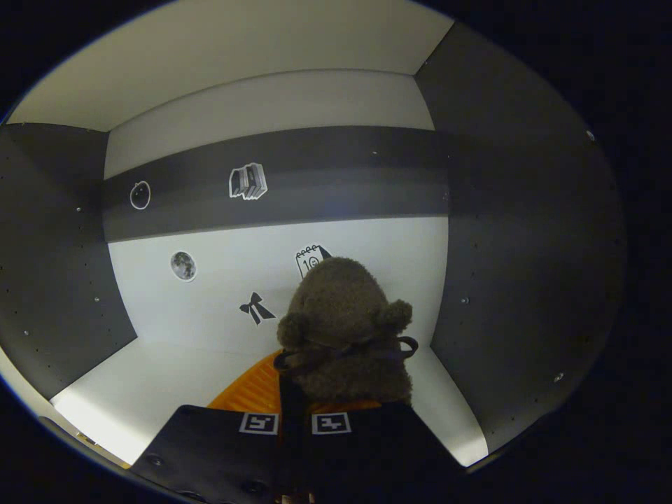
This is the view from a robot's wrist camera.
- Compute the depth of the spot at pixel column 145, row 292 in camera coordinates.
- 0.241 m
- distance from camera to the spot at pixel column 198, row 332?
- 0.258 m
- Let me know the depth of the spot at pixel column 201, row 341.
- 0.262 m
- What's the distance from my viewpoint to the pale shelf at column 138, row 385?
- 0.151 m
